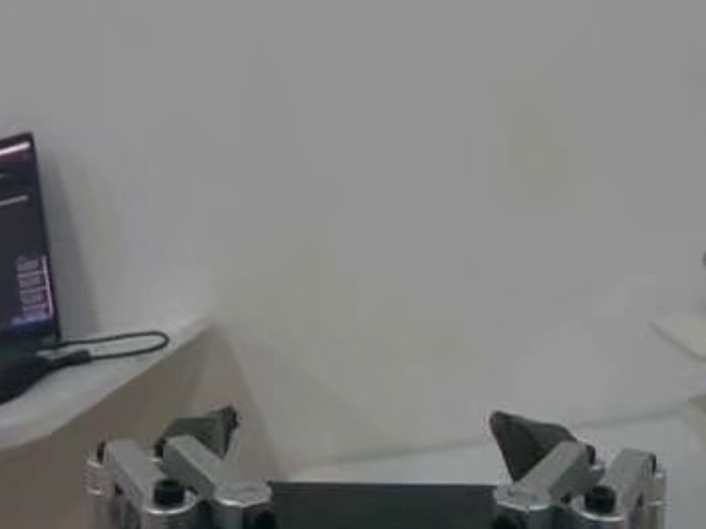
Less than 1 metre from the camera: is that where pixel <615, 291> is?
Yes.
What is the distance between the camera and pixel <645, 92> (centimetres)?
67.5 centimetres.
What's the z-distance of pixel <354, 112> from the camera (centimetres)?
73.5 centimetres.
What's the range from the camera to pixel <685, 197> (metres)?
0.679 metres.
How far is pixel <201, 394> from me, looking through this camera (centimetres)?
80.8 centimetres.
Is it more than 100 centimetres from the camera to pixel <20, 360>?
No.
